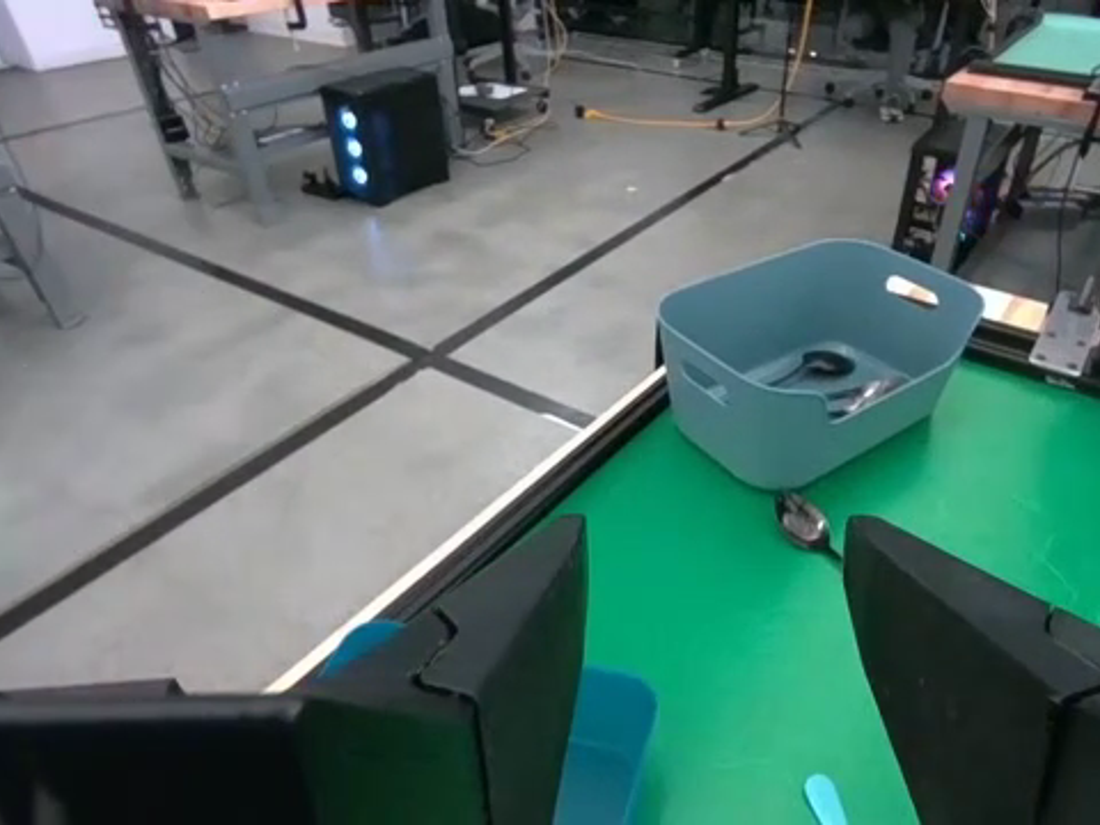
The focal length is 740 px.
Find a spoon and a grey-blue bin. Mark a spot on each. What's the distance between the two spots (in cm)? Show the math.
Spoon: pixel (821, 365), depth ≈ 75.2 cm
Grey-blue bin: pixel (807, 299), depth ≈ 75.5 cm
Difference across the image ≈ 6.9 cm
Depth difference = 75.5 − 75.2 = 0.3 cm
Straight-line distance = √(difference across the image² + depth difference²) = √(6.9² + 0.3²) = 6.9 cm
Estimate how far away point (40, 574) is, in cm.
159.8
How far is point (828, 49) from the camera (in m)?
4.440
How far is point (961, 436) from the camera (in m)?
0.680
